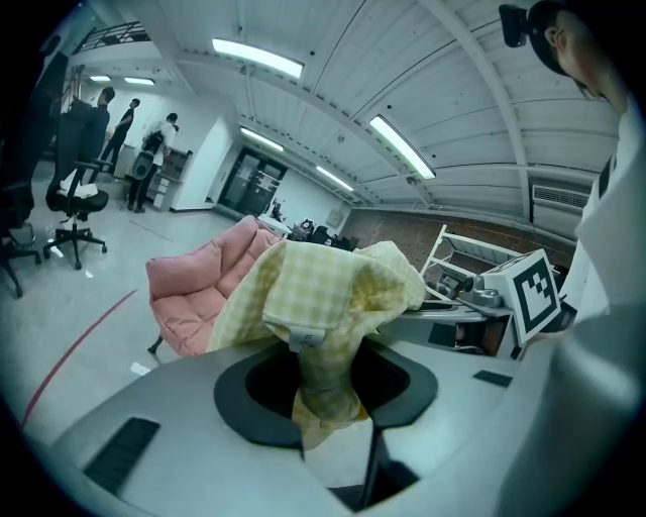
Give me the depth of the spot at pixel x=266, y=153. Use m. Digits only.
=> 4.33
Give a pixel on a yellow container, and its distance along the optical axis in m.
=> Not in view.
